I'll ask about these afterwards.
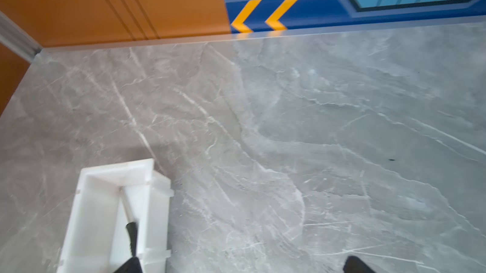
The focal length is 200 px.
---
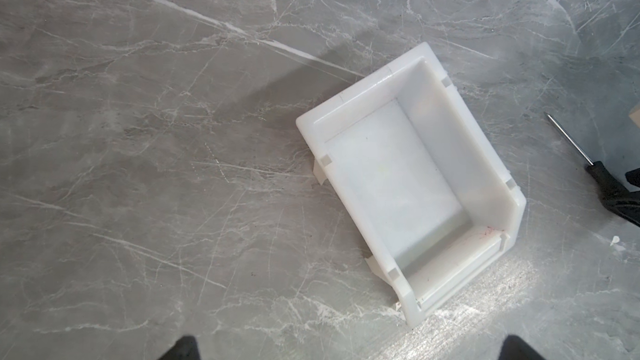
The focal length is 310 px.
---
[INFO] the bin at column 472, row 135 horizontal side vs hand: Right
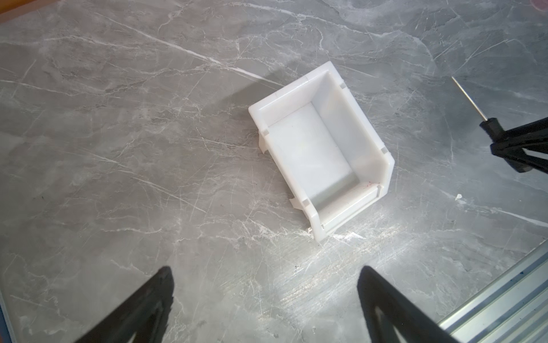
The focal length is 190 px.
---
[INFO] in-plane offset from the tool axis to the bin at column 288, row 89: 3 cm to the right, then 6 cm up
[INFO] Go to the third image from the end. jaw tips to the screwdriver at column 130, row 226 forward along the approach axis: 19 cm
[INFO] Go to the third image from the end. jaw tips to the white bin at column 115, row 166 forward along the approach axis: 21 cm
